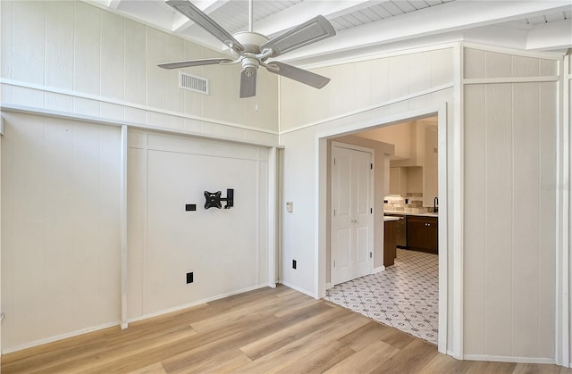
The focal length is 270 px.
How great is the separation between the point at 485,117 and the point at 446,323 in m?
1.86

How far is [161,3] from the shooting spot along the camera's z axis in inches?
111

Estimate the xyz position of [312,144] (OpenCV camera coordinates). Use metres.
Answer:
(0.37, -0.59, 3.70)

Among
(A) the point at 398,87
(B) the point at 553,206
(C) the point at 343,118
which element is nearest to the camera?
(B) the point at 553,206

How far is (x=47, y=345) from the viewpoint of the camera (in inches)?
95.8

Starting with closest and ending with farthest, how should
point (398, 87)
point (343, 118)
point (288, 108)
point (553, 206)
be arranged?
point (553, 206) → point (398, 87) → point (343, 118) → point (288, 108)

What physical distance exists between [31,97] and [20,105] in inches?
5.0

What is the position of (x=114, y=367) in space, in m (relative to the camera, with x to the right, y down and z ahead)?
(-1.40, 1.48, 2.18)

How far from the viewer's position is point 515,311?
227 cm

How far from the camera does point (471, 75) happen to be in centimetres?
234

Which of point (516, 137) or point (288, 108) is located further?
point (288, 108)

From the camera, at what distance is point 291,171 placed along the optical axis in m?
4.02

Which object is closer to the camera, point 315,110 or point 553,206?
point 553,206

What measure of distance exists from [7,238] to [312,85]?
2.88 meters

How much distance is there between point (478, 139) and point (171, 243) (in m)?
3.35

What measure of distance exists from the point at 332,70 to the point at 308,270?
8.86ft

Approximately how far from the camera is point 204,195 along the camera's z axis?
3438 millimetres

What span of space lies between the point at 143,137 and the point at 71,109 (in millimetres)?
658

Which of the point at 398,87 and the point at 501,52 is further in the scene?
the point at 398,87

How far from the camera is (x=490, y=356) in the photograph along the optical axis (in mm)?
2293

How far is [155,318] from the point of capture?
118 inches

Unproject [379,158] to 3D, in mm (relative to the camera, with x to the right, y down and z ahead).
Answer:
(1691, -518, 4832)

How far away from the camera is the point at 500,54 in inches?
90.9
